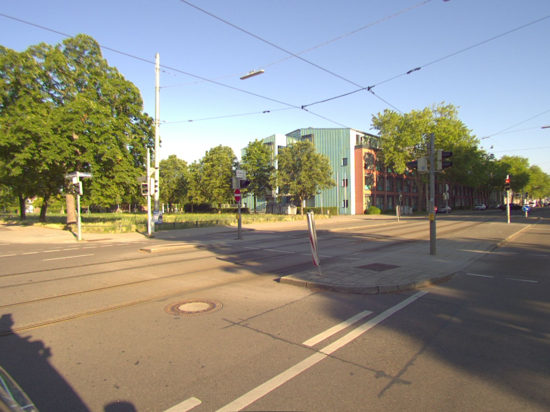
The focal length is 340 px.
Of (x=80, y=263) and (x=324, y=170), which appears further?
(x=324, y=170)

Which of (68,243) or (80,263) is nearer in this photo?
(80,263)

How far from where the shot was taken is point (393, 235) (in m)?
17.0

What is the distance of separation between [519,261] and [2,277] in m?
12.7

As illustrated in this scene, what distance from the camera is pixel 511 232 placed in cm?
1739

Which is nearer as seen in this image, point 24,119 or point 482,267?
point 482,267

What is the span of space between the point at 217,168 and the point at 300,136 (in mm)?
17705

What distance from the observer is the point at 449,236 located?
16.7m

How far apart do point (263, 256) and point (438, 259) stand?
16.0 ft

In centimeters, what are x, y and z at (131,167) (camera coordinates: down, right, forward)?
(-257, -996, 2365)

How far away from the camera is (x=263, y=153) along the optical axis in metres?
47.1

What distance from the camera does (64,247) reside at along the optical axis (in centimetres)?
1467

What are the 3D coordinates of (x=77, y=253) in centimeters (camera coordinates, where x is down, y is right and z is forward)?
(164, -691, 1197)

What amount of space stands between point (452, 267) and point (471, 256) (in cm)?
244

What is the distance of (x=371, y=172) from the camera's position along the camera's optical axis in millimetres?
55439

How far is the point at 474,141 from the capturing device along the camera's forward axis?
66.5m

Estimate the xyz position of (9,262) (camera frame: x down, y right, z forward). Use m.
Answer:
(1.63, -7.85, 10.08)

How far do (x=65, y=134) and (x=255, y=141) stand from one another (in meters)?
29.7

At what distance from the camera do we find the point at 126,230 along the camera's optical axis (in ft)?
69.5

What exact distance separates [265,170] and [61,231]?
94.2 feet

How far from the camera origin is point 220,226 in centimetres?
2634

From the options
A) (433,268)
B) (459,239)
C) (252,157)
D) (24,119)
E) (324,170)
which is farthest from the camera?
(252,157)

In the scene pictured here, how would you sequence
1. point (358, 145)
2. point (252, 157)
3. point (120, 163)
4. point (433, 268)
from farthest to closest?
point (358, 145)
point (252, 157)
point (120, 163)
point (433, 268)
